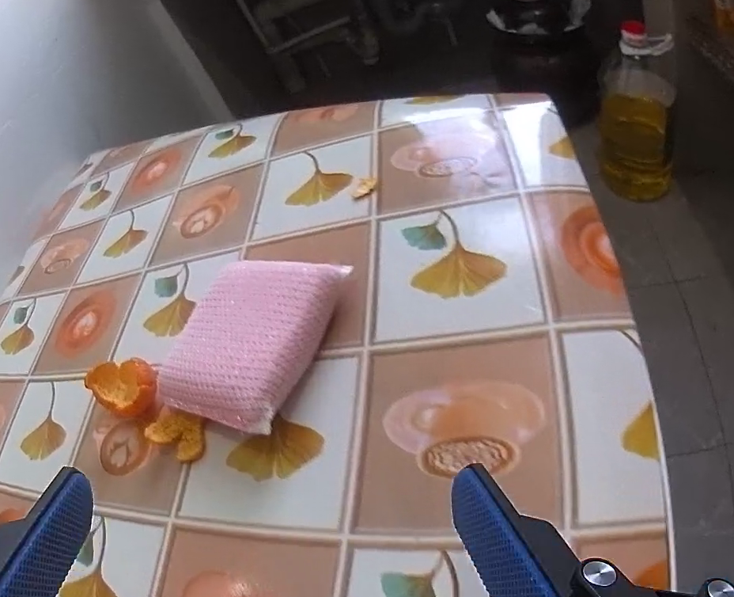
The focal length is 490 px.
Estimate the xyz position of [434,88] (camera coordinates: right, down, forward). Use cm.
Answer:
(20.5, -57.6, 125.3)

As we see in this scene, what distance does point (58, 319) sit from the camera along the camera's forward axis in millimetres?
371

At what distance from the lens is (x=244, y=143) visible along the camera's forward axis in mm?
438

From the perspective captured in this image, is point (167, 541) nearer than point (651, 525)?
No

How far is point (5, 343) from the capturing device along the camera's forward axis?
1.231 ft

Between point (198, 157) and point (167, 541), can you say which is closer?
point (167, 541)

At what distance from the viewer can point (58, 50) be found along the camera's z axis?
0.607 metres

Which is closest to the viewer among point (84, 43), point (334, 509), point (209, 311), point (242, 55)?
point (334, 509)

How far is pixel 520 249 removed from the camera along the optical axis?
266 mm

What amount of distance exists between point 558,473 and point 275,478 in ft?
0.440

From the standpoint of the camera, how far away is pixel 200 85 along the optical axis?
1.024m

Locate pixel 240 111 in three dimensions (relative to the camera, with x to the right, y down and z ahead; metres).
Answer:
(-0.302, -0.480, 1.142)

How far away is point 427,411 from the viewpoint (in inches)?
8.86

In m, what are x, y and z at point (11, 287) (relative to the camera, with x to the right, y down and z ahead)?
(-0.391, -0.021, 0.439)

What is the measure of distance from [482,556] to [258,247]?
0.283m

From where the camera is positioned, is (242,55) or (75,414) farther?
(242,55)

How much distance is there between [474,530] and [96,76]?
0.897m

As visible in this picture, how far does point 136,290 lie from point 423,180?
23.6 centimetres

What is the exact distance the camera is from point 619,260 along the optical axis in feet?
2.596

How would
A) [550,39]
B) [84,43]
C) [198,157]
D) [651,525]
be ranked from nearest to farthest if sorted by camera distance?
[651,525]
[198,157]
[84,43]
[550,39]

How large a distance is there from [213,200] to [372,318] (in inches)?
8.11

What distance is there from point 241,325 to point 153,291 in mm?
141

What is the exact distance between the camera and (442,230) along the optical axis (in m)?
0.293
